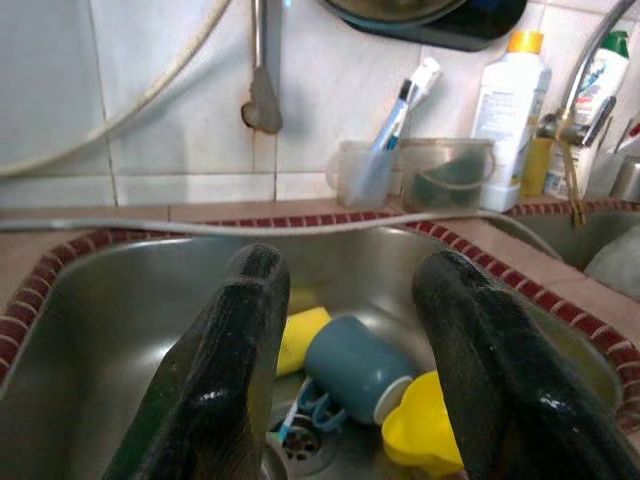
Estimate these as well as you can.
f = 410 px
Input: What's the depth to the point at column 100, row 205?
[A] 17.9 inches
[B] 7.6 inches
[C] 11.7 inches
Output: A
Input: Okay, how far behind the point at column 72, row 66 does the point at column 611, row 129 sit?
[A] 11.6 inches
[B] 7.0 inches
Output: A
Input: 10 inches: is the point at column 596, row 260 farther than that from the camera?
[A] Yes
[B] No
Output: A
